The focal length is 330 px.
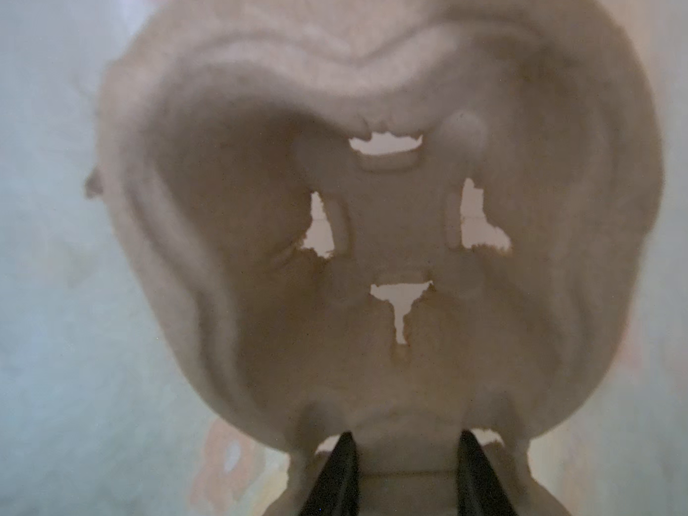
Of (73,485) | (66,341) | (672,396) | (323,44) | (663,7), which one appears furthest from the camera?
(73,485)

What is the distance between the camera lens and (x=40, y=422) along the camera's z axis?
0.205m

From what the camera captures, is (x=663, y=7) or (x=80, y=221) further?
(x=80, y=221)

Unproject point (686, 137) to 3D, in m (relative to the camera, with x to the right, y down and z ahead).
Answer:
(0.135, -0.045, 0.109)

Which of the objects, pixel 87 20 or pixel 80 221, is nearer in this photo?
pixel 87 20

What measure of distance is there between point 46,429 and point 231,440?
0.308 ft

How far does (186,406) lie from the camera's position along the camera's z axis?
188 mm

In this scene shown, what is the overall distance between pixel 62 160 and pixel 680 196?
0.834 ft

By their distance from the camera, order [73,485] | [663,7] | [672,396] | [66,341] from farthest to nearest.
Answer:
[73,485] > [66,341] > [672,396] > [663,7]

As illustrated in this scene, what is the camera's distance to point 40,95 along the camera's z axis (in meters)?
0.153

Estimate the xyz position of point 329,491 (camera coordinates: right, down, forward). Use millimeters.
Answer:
(-2, 46, 71)

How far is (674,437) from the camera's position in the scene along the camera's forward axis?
0.145 metres

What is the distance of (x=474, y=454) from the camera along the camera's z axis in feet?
0.252

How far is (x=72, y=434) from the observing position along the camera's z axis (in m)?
0.204

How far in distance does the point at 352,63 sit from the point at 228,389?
0.071 meters

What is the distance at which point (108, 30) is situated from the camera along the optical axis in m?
0.141

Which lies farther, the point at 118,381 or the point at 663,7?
the point at 118,381

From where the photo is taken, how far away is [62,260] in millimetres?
174

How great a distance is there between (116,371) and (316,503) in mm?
158

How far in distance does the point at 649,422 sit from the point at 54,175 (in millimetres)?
295

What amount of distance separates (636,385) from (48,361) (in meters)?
0.289

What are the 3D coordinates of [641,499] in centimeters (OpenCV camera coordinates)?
(16.8, 13.0, 15.9)

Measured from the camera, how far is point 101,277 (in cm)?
17.3
